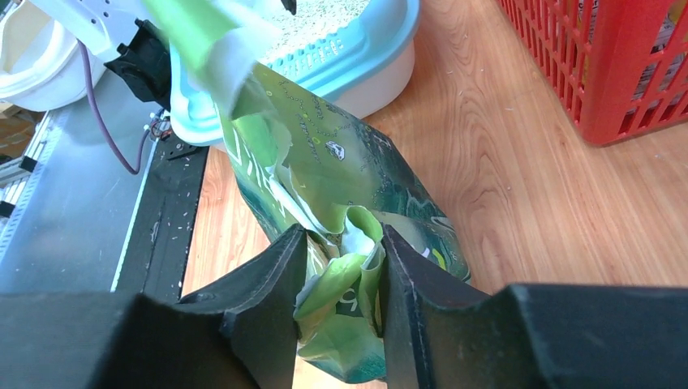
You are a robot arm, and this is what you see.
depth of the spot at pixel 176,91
I'd estimate 42.1cm.

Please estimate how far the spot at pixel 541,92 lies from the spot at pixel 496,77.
I get 5.0cm.

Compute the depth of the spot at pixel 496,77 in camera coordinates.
37.9cm.

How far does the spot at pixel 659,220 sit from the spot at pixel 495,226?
My estimate is 11.5cm.

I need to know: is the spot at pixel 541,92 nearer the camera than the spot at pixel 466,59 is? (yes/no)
yes

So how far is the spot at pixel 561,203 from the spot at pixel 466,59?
Close to 20.4cm.

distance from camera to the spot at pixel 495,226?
About 31.1cm.

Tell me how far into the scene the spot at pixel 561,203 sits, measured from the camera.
Approximately 29.7cm.

